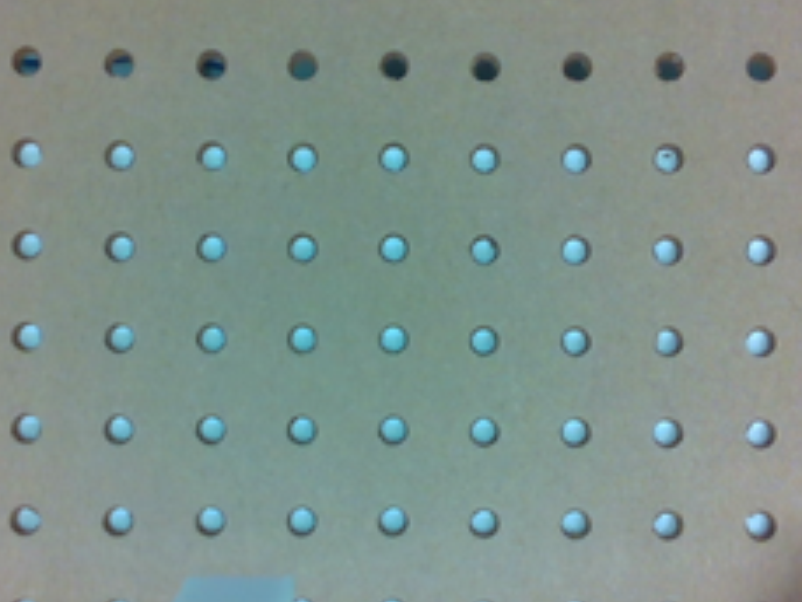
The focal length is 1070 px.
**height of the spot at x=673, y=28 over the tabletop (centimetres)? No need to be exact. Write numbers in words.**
Zero centimetres.

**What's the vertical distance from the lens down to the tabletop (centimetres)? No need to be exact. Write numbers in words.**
Thirty centimetres.

